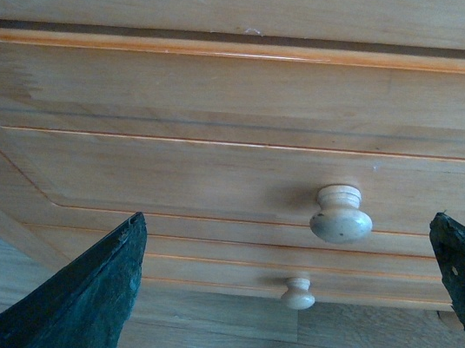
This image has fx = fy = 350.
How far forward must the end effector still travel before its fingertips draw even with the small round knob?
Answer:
2.4 cm.
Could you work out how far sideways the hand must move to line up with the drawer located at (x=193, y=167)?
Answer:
Left by 3.2 cm.
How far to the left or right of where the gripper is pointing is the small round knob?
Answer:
Right by 2.5 cm.
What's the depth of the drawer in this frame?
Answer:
14.0 cm.
